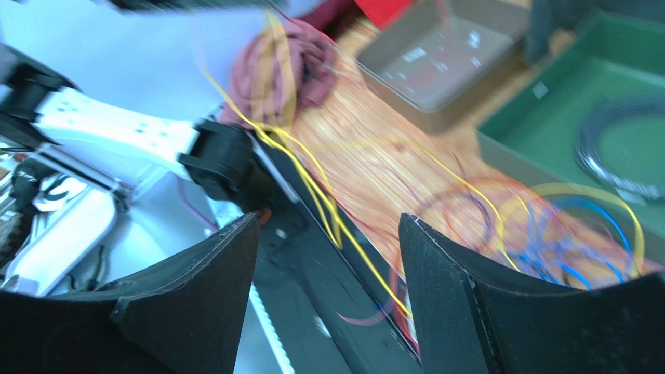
Question: If the gripper needs to reach the grey coil near column 634, row 107, does it go left or right from the camera's viewpoint?
Answer: right

Question: With col = 1 - int(2 * x / width), which index would the grey coil near column 634, row 107 get, column 1 or column 0?
Answer: column 0

